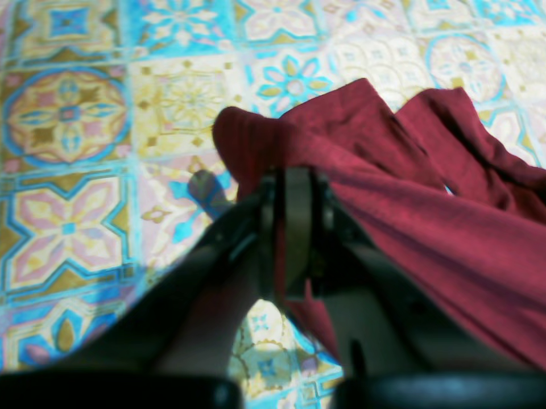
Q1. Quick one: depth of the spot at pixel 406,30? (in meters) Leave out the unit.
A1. 0.313

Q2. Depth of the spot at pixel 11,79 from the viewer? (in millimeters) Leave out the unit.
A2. 261

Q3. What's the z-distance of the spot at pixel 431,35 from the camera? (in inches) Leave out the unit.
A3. 12.4

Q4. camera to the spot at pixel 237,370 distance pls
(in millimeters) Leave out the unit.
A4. 202

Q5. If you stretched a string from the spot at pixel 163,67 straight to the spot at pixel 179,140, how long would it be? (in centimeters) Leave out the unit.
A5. 7.2

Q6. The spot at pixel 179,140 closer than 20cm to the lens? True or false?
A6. false

